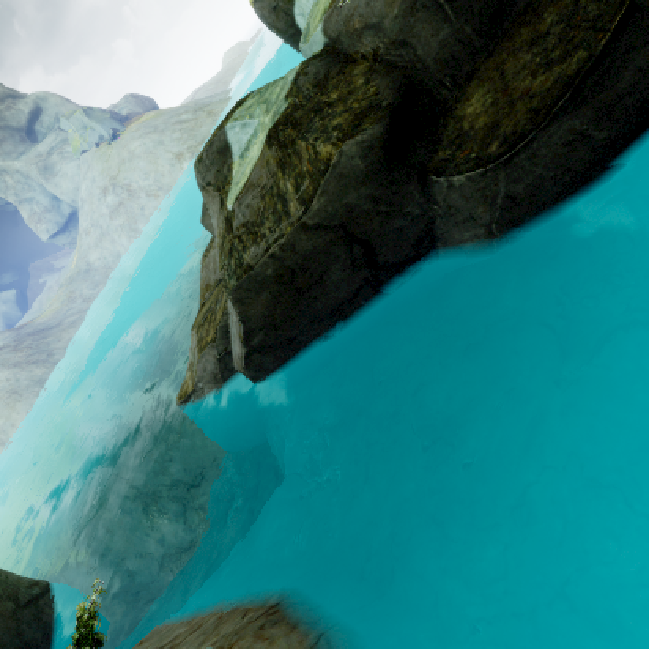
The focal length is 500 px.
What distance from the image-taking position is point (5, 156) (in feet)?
182

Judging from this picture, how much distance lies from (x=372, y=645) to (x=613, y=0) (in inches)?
179

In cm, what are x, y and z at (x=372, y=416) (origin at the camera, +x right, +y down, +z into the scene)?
(49, 94, 508)

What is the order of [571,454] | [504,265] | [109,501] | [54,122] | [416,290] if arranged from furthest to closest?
[54,122] → [109,501] → [416,290] → [504,265] → [571,454]

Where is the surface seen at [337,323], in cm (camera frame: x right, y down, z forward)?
(16, 0, 569)

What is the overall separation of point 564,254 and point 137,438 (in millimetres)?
26616

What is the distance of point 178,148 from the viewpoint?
46.2m

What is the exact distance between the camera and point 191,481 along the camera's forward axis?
25.7m

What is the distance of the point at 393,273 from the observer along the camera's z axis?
5188 mm

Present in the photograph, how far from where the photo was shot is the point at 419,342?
513 cm

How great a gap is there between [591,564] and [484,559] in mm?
704

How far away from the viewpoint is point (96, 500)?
25.7m

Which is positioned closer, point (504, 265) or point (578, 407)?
point (578, 407)

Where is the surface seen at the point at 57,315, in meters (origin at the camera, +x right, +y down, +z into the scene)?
(-22.76, -0.70, 43.98)

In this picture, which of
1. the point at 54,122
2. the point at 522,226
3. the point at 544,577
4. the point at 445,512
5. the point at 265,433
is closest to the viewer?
the point at 544,577

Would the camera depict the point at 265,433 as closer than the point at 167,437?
Yes

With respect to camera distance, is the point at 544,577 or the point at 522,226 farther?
the point at 522,226

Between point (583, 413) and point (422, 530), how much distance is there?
1.47 m

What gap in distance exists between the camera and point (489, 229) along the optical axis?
4.21 metres

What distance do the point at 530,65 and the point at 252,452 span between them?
8.17m

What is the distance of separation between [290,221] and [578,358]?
112 inches

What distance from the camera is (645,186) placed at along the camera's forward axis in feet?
12.9

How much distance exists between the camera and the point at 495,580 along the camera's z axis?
3.14 m
